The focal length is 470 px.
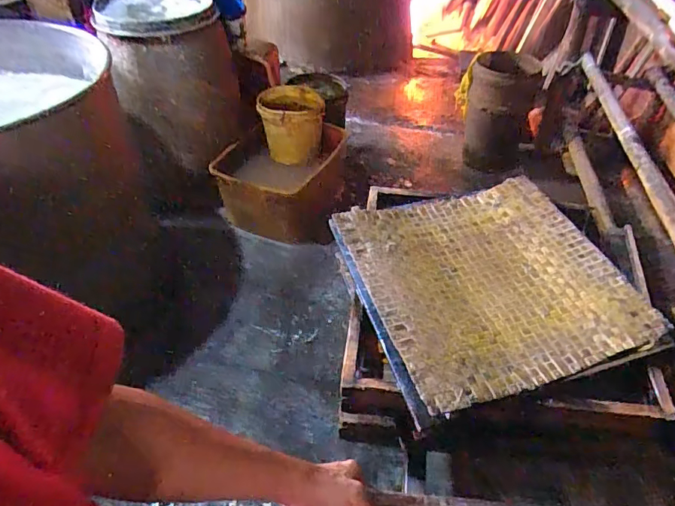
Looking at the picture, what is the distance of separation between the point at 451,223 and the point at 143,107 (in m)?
1.27

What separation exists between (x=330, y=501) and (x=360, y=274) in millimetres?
464

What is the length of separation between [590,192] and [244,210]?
1766mm

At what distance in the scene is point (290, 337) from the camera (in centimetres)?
165.2

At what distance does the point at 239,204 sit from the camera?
6.661ft

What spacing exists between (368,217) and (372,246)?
8.6 centimetres

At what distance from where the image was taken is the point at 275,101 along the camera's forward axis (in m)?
1.92

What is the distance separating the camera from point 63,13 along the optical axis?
5.396 feet

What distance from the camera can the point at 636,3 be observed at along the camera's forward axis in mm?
1796

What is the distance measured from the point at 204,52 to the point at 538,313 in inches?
54.11

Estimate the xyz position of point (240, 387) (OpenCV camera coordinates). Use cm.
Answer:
(-30.4, 42.9, 149.2)

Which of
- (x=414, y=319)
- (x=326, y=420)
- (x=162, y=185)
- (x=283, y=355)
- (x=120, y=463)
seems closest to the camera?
(x=120, y=463)

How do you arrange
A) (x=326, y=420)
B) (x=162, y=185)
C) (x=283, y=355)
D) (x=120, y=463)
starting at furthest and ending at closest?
(x=162, y=185) > (x=283, y=355) > (x=326, y=420) > (x=120, y=463)

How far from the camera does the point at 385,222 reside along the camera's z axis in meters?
0.99

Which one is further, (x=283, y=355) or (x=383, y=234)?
(x=283, y=355)

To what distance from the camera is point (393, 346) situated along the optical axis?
0.78m

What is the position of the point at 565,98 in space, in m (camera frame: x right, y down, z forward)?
(1.279, -0.864, 2.570)

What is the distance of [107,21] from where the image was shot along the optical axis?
1.62 m

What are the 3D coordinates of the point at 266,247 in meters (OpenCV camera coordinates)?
(-0.276, -0.017, 1.879)

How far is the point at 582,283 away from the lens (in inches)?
34.74

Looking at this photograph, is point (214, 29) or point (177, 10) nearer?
point (214, 29)

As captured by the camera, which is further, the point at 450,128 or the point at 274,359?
the point at 450,128

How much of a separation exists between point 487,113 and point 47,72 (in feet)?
6.92
